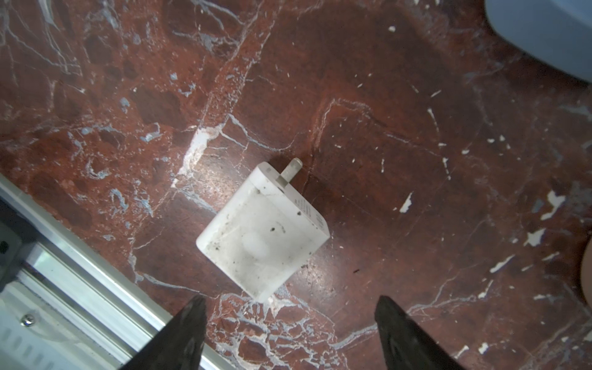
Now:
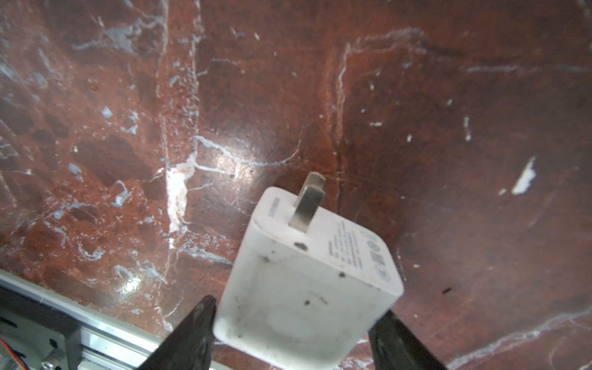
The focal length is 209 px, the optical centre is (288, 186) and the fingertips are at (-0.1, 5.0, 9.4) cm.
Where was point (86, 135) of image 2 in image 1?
[149, 84]
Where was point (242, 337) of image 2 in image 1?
[218, 249]
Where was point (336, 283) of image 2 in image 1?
[294, 218]
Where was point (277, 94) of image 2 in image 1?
[289, 109]
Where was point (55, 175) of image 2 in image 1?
[104, 100]
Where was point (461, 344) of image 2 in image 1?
[358, 319]
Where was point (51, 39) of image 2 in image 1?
[159, 20]
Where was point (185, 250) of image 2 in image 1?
[183, 191]
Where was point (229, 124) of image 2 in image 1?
[254, 115]
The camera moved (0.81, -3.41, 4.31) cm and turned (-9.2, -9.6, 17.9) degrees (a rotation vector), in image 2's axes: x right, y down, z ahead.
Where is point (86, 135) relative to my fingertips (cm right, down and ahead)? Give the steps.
In image 1: (149, 84)
Lens distortion: small
With the camera's turn undone = (149, 84) rotated by (9.2, 9.6, -17.9) degrees = (159, 96)
Shift in x = 159 − 86 = 73 px
Pixels from centre = 159 − 288 = -129 px
Depth = (focal length × move right − pixels from centre × move ahead) / shift = (209 × 0.81 − (-129) × 4.31) / 73 = (169.29 − (-555.99)) / 73 = 725.28 / 73 = 9.9 cm
Right of the camera = (x − centre x) × depth / focal length = (86 − 288) × 9.9 / 209 = -9.6 cm
Down from the camera = (y − centre y) × depth / focal length = (135 − 186) × 9.9 / 209 = -2.4 cm
From the fingertips = (right, down, depth) − fingertips = (-9.6, -2.4, 9.9) − (-0.1, 5.0, 9.4) = (-9.5, -7.4, 0.5) cm
Between the fingers? no
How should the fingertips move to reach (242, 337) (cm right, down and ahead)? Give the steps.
In image 1: (218, 249)
Lens distortion: small
With the camera's turn undone = (218, 249) rotated by (9.2, 9.6, -17.9) degrees = (273, 225)
Shift in y = 225 − 337 = -112 px
Pixels from centre = 225 − 186 = 39 px
Depth = (focal length × move down − pixels from centre × move ahead) / shift = (209 × (-3.41) − 39 × 4.31) / (-112) = (-712.69 − 168.09) / (-112) = -880.78 / (-112) = 7.9 cm
Right of the camera ≈ -1.7 cm
Down from the camera ≈ 5.3 cm
From the fingertips = (right, down, depth) − fingertips = (-1.7, 5.3, 7.9) − (-0.1, 5.0, 9.4) = (-1.6, 0.3, -1.5) cm
Between the fingers? yes
